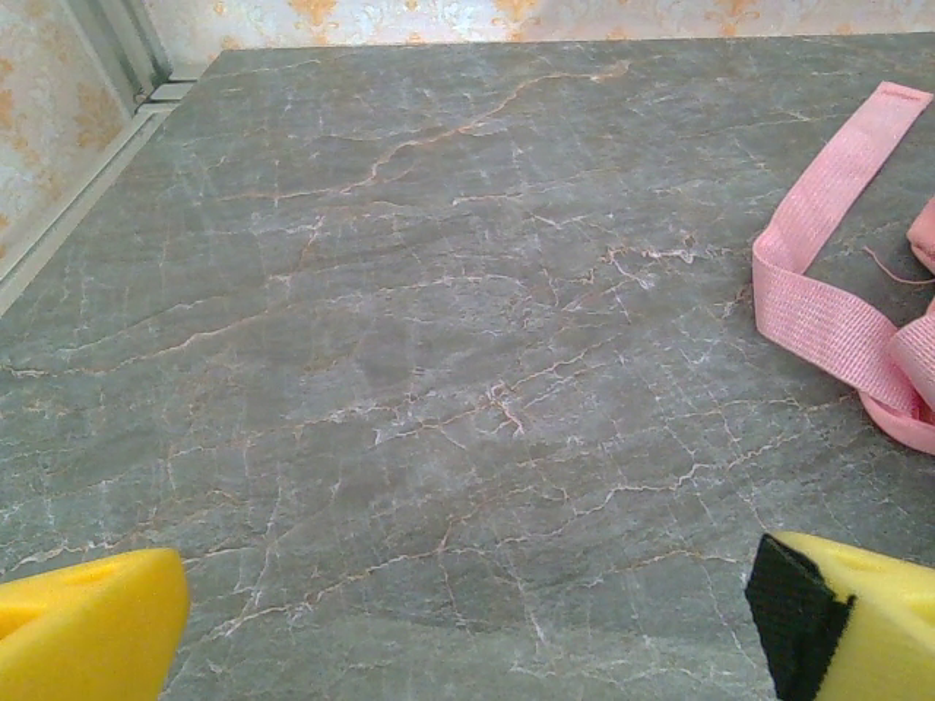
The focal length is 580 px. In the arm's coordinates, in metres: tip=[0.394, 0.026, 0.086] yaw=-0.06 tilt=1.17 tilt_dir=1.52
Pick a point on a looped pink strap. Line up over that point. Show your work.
Looped pink strap: pixel (824, 307)
Where the gripper would land: (480, 670)
Offset right in the picture ≈ 0.117 m
Offset up in the picture ≈ 0.101 m
Picture right, in the arm's axes = (cos(yaw), sin(yaw)) = (cos(-0.06), sin(-0.06)) = (0.998, -0.060)
Picture up, in the arm's axes = (-sin(yaw), cos(yaw)) = (0.060, 0.998)
Move = offset right × picture right + offset up × picture up = 0.117 × (0.998, -0.060) + 0.101 × (0.060, 0.998) = (0.123, 0.094) m
Target = tip + move = (0.394, 0.026) + (0.123, 0.094) = (0.517, 0.120) m
Distance to move = √(0.123² + 0.094²) = 0.155 m
Already lined up (within 0.02 m)? 0.155 ≥ 0.02, so no
